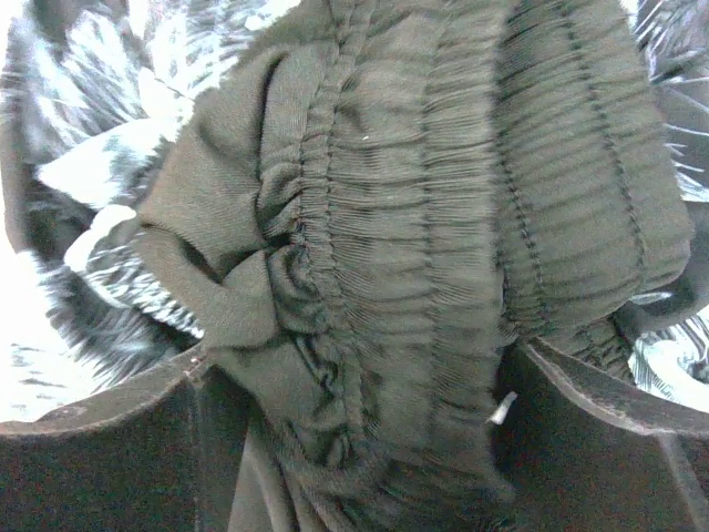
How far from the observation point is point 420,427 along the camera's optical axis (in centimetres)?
9.3

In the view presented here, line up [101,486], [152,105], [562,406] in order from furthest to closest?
[152,105], [562,406], [101,486]

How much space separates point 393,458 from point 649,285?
66 mm

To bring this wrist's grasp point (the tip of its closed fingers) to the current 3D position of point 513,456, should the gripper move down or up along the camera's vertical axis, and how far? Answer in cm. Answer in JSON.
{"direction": "down", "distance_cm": 2.7}

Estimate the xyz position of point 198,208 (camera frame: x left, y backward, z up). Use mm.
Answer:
(30, -95, 11)

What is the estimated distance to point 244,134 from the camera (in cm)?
9.5

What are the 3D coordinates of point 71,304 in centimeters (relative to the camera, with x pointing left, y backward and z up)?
(9.7, -16.9, -1.3)

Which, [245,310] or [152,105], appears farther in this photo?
[152,105]

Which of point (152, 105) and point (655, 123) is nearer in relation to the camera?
point (655, 123)

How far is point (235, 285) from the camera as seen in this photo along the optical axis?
95 mm

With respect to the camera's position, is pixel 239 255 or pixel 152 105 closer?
pixel 239 255

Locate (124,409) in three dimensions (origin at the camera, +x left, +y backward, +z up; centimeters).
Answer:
(3.6, -7.7, -2.3)

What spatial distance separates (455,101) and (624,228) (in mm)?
43

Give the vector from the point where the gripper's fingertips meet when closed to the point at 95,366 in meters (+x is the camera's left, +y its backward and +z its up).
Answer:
(0.096, -0.021, -0.017)

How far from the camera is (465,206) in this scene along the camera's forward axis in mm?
85

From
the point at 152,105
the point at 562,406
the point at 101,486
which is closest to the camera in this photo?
the point at 101,486

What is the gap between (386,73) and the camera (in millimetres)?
89

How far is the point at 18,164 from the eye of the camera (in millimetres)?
164

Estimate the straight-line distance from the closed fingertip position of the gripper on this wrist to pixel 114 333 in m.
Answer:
0.089

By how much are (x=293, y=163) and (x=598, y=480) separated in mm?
76

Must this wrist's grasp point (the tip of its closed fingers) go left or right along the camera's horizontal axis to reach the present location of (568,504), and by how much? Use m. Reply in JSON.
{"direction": "right", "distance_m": 0.033}

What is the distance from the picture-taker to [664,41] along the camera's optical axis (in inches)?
5.14

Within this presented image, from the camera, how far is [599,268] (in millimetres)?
95

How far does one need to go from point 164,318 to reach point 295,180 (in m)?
0.089

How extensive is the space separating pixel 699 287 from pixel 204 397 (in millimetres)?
130

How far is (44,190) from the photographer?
0.163 metres

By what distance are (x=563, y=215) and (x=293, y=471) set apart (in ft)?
0.259
